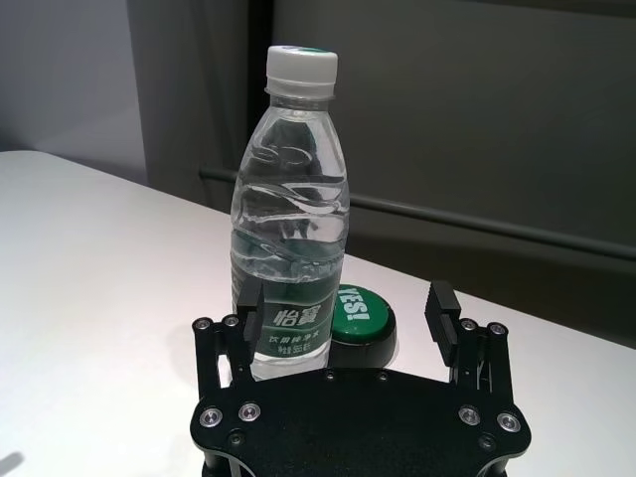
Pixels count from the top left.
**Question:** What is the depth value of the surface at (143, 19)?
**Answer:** 0.499 metres

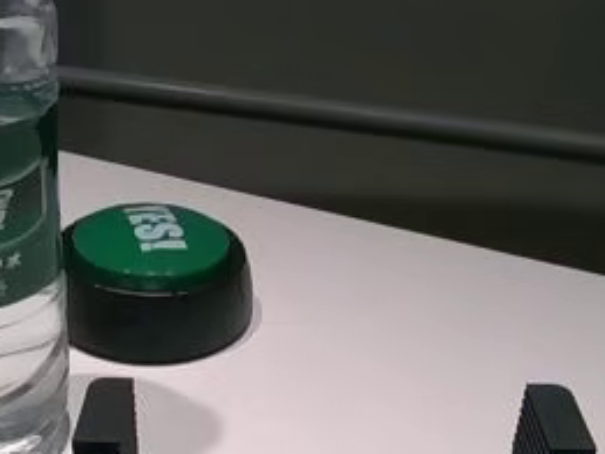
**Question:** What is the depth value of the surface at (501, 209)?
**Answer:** 0.950 metres

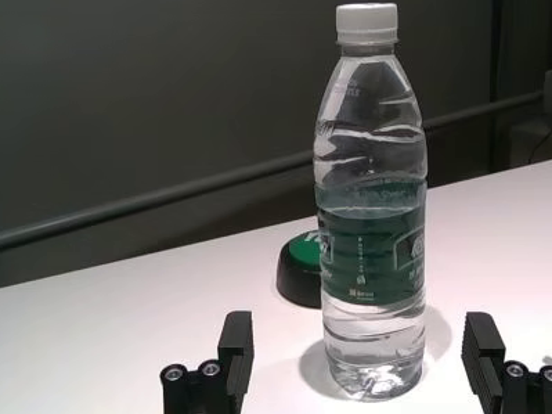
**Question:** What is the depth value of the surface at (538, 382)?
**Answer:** 0.138 metres

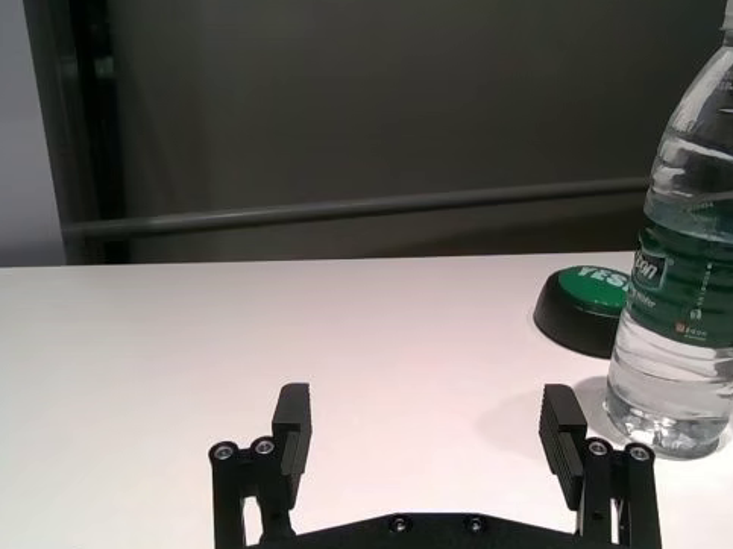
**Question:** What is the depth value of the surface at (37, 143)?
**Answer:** 0.445 metres

